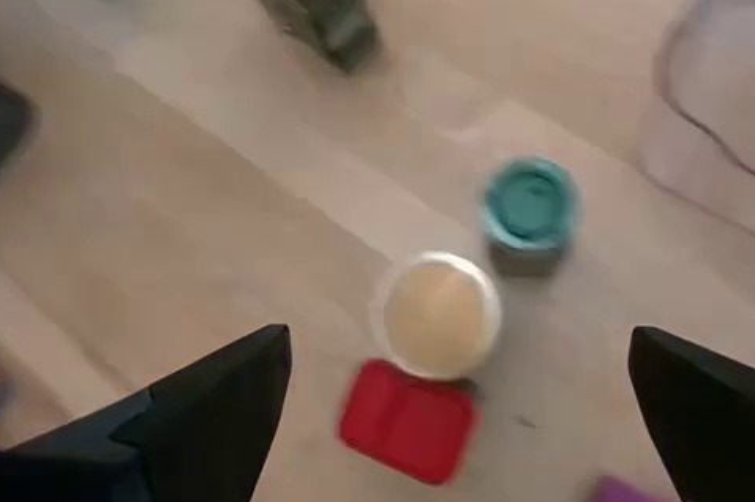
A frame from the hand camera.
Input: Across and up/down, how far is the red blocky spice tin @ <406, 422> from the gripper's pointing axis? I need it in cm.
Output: 1.3 cm left, 11.0 cm down.
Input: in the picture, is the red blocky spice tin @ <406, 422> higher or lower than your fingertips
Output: Lower.
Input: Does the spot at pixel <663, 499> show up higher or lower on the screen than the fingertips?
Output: Lower.
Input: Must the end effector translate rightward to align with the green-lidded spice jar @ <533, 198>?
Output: Yes.
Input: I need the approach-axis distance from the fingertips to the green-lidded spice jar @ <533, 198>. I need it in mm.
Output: 132 mm.
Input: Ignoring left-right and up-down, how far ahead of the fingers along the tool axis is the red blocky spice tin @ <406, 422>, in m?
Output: 0.113 m.
